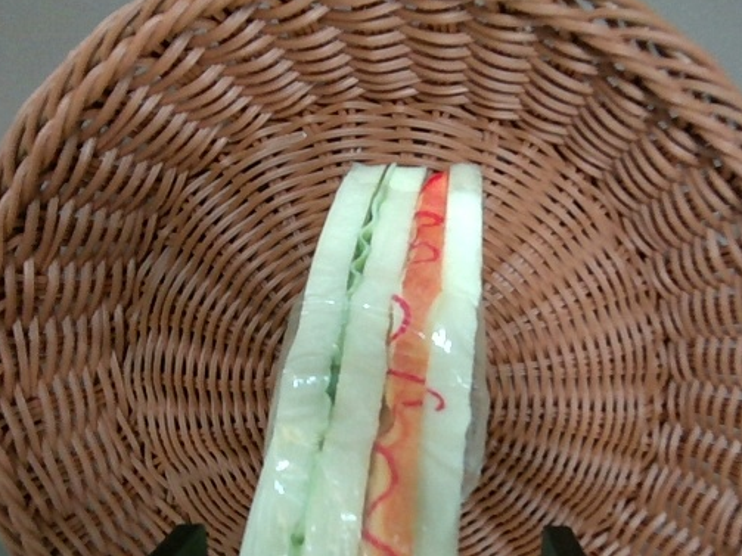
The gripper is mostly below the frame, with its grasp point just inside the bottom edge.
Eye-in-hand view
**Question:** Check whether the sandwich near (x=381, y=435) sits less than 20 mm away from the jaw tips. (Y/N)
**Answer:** N

